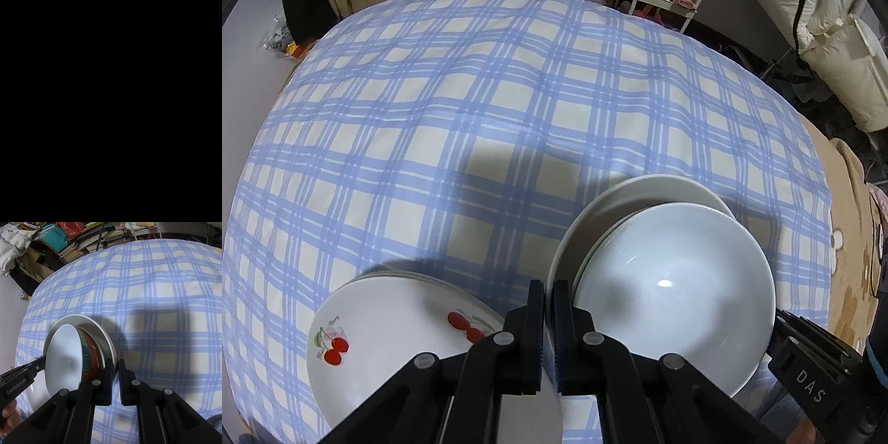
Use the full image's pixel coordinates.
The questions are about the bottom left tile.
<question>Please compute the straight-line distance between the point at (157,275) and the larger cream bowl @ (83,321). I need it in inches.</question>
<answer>Approximately 6.0 inches.</answer>
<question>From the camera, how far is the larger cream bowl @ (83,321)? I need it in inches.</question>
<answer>5.6 inches, roughly.</answer>
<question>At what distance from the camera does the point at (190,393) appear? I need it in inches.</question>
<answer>About 3.7 inches from the camera.</answer>
